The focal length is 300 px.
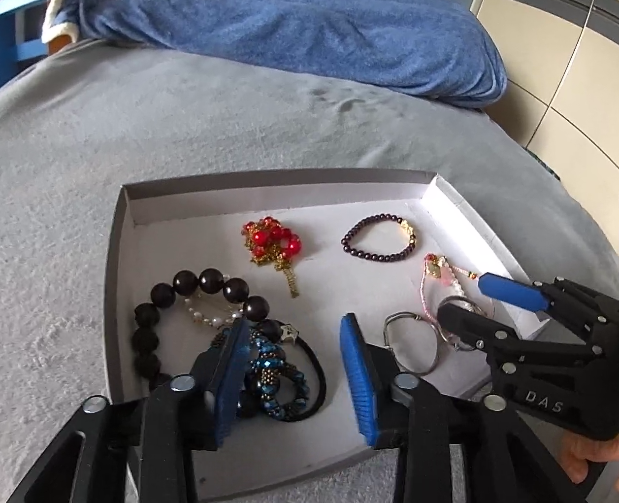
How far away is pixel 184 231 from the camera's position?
0.205 meters

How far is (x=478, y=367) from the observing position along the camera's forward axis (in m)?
0.185

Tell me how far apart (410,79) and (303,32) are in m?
0.314

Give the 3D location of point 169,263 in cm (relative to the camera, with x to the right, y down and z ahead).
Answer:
(-9.2, 0.8, 18.4)

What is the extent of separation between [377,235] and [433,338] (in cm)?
10.0

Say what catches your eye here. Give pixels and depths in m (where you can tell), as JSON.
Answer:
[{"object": "blue blanket", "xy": [296, 24], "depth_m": 0.617}, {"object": "dark purple bead bracelet", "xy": [377, 241]}, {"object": "grey bed cover", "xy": [50, 201], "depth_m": 0.188}, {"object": "white floor", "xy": [534, 44]}]

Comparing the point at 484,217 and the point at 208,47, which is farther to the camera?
the point at 208,47

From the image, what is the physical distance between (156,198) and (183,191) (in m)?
0.021

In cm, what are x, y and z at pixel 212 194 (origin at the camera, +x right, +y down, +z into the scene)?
(-7.0, -4.1, 21.0)

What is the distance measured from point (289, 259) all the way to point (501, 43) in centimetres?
188.9

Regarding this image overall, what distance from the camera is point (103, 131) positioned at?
0.273 metres

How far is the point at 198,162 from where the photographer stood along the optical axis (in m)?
0.273

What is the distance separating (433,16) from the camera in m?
0.673

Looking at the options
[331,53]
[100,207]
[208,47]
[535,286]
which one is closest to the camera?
[535,286]

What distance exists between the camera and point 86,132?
0.869ft

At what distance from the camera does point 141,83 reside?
38.8 centimetres

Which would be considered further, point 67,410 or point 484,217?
point 484,217

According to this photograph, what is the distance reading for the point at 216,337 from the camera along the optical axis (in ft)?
0.501
